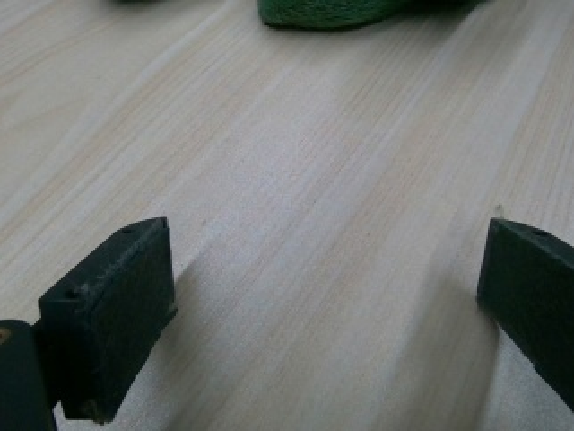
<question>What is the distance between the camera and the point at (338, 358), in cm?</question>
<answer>9.6 centimeters</answer>
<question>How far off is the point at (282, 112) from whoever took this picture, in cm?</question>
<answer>13.4 centimeters</answer>
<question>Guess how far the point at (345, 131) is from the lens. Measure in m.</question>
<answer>0.130 meters</answer>
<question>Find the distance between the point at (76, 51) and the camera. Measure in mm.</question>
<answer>149 millimeters</answer>
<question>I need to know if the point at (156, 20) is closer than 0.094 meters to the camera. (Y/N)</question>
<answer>N</answer>
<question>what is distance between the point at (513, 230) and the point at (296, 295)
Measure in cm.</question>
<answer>5.4 centimeters</answer>
